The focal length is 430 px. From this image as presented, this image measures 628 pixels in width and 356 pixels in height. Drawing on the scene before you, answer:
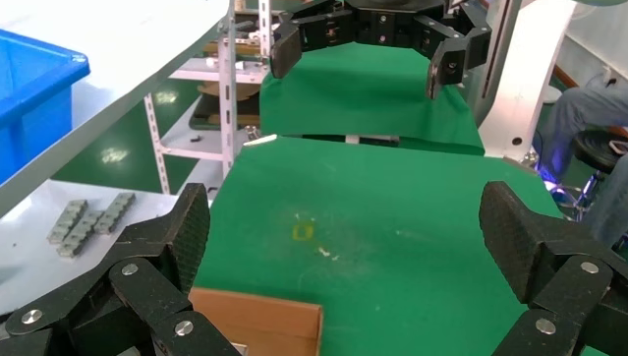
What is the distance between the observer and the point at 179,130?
180.7 cm

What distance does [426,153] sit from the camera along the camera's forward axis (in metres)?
0.913

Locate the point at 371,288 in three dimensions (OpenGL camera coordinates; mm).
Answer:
(79, -154, -599)

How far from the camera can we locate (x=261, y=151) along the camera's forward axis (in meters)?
0.869

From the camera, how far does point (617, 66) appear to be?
2.865m

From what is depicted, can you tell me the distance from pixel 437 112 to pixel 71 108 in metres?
1.199

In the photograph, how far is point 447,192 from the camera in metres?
0.799

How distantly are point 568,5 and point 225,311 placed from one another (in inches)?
66.62

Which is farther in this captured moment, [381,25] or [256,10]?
[256,10]

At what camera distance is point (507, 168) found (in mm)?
883

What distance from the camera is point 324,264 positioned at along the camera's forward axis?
0.630 meters

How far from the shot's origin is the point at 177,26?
1.951 ft

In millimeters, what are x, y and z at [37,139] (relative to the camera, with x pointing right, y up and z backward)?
(-212, 30, -324)

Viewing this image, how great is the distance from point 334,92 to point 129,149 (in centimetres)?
141.6

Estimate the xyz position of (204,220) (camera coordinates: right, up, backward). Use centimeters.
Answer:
(-3.7, -1.5, -14.7)

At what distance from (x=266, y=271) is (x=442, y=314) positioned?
0.246 metres

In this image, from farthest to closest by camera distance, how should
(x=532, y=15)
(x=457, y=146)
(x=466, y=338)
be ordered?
1. (x=532, y=15)
2. (x=457, y=146)
3. (x=466, y=338)

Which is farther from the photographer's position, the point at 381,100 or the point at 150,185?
the point at 150,185

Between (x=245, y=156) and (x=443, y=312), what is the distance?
471mm

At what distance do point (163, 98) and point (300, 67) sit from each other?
67.82 inches

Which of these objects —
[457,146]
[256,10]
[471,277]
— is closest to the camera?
[471,277]

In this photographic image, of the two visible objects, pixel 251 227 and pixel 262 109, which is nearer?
pixel 251 227

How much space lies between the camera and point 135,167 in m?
2.184
